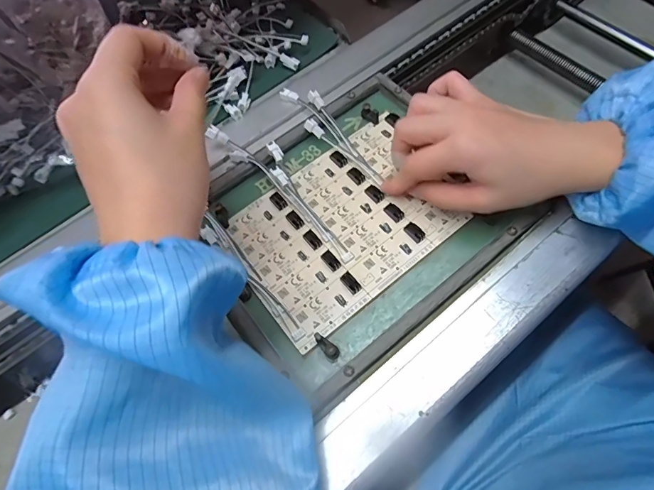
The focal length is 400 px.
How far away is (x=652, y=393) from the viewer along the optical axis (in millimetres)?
403

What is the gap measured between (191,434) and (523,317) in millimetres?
218

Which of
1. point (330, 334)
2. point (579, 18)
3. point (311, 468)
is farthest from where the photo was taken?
point (579, 18)

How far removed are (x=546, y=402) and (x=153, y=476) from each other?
391 mm

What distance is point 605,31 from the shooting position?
478 millimetres

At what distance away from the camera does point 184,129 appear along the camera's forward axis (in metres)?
0.215

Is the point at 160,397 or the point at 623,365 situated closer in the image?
the point at 160,397

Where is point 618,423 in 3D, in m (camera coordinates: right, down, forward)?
(0.287, 0.176, 0.382)

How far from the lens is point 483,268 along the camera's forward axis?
292mm

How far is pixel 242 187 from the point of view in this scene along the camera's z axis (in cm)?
35.5

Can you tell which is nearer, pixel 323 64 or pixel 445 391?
pixel 445 391

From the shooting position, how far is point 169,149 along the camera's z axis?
207 mm

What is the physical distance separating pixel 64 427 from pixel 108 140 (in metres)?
0.126

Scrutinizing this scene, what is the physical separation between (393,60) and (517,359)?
1.195ft

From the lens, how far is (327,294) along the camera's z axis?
304mm

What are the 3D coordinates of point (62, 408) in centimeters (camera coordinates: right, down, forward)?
(-10.7, 6.6, 16.8)

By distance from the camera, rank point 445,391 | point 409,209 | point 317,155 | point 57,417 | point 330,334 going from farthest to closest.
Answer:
point 317,155
point 409,209
point 330,334
point 445,391
point 57,417

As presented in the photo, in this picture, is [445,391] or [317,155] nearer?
[445,391]

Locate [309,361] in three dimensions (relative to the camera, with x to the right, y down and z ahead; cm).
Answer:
(-1.2, 8.3, 28.5)

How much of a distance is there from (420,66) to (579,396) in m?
0.383

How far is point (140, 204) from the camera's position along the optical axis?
19.9cm

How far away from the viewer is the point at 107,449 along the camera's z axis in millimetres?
170

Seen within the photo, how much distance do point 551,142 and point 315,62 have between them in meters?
0.249
